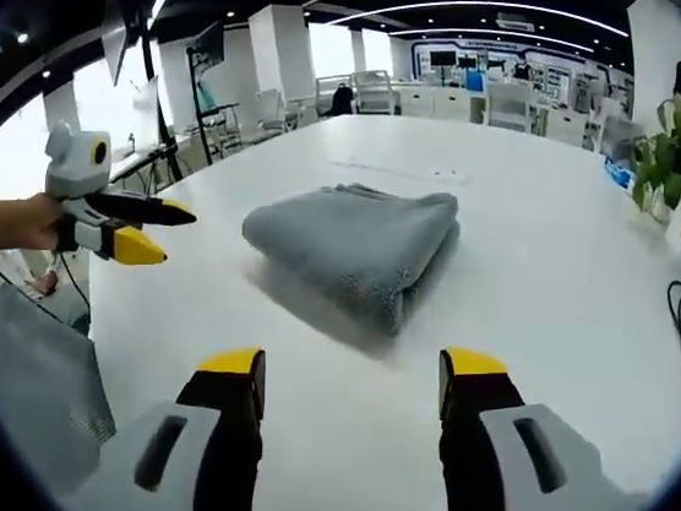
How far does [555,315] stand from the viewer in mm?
179

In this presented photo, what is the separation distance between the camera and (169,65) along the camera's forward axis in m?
2.931

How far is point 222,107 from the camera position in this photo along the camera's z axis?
1589 millimetres

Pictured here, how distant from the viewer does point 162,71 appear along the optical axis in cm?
288.9

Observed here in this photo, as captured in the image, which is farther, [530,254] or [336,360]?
[530,254]

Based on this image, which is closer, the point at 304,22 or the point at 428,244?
the point at 428,244

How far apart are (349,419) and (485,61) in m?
6.319

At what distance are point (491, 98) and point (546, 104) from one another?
643 mm

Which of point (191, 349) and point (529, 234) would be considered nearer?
point (191, 349)

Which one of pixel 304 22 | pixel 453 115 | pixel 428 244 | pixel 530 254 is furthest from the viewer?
pixel 304 22

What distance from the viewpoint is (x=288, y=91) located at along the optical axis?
3.786 metres

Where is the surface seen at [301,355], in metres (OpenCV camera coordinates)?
(-0.032, 0.083, 0.202)

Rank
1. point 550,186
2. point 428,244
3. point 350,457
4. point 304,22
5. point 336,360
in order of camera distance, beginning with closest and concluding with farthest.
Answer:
1. point 350,457
2. point 336,360
3. point 428,244
4. point 550,186
5. point 304,22

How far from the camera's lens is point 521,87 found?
162.8cm

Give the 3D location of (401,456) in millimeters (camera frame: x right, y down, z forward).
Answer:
(38, 132, 128)

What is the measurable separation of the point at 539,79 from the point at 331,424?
622.2 cm

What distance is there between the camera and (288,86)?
373.5cm

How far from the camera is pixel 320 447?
140mm

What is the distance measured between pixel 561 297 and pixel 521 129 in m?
2.486

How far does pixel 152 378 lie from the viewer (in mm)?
184

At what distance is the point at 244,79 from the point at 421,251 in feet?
17.873

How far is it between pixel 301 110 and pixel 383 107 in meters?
1.197

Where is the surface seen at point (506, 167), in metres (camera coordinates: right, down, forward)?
(0.354, -0.182, 0.448)
